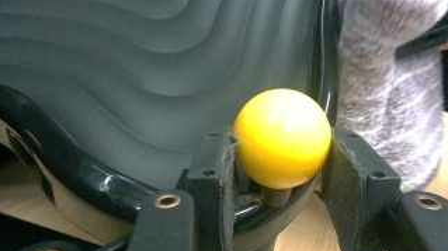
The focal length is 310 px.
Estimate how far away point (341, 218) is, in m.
0.082
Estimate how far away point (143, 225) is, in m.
0.061
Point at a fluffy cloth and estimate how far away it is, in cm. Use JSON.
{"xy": [391, 97], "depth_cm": 17.8}
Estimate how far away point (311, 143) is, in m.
0.085
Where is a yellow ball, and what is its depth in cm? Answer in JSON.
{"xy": [281, 128], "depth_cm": 8.4}
